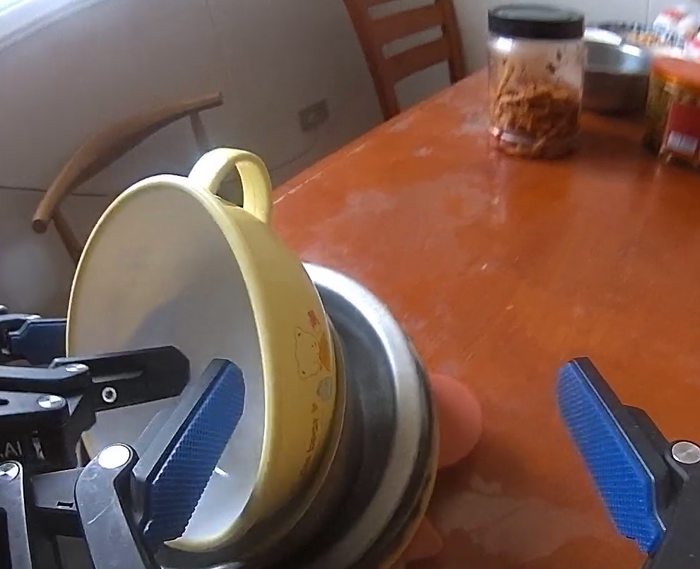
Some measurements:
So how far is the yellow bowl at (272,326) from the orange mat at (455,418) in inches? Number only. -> 4.6
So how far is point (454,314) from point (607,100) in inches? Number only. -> 14.2
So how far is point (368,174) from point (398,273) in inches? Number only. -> 5.6
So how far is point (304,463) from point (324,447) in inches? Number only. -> 0.3
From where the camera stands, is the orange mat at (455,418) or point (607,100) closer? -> orange mat at (455,418)
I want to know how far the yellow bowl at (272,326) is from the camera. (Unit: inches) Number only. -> 3.6
